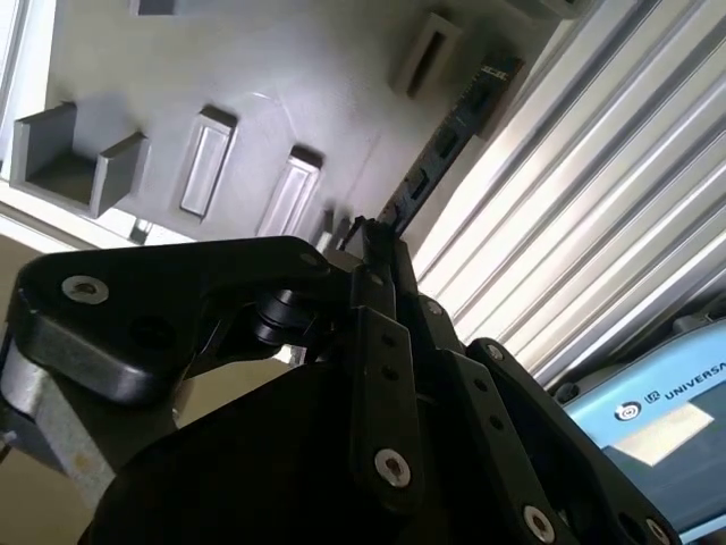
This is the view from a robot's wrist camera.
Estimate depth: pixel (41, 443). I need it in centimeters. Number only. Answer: 7.4
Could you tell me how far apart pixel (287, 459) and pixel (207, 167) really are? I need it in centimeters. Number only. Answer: 19.6
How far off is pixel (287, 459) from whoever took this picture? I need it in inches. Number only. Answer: 2.6
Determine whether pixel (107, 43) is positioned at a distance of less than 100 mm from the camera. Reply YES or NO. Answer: NO.
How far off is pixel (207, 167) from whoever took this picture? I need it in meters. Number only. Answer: 0.231
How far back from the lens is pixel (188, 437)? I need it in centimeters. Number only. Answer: 6.3
